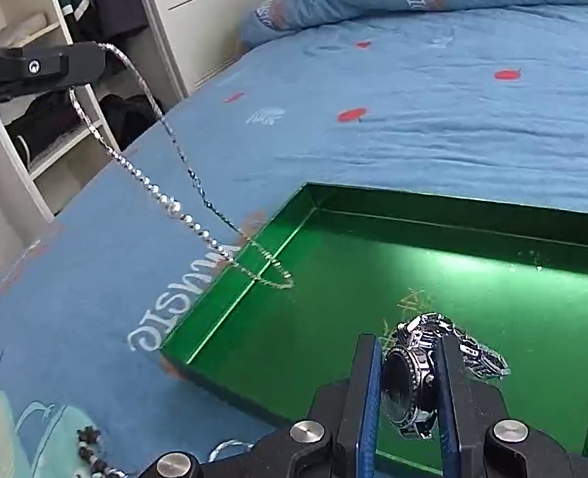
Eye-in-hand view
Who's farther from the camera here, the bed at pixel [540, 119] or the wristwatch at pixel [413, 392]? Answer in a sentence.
The bed, it's more distant.
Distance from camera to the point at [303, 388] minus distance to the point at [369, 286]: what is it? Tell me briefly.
Around -52 millimetres, I think.
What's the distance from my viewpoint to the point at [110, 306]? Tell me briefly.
462 millimetres from the camera.
